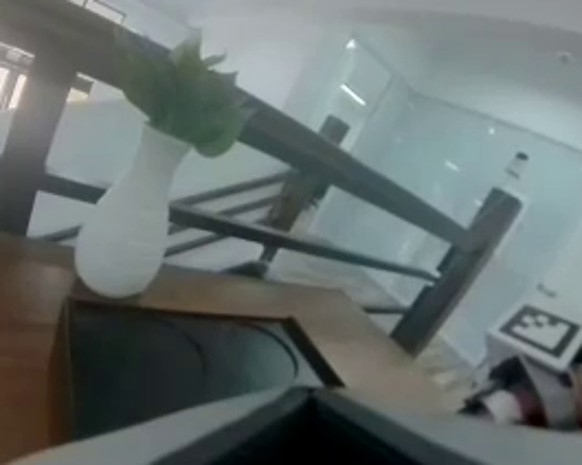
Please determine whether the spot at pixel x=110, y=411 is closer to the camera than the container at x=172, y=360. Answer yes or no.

yes

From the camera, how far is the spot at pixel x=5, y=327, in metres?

about 0.25 m

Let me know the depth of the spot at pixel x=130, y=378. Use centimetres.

about 21 cm

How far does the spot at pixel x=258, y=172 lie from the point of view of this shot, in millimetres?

about 2522 mm

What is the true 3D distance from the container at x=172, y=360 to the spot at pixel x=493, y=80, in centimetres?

about 436 cm

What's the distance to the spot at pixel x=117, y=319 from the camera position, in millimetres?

about 252 mm

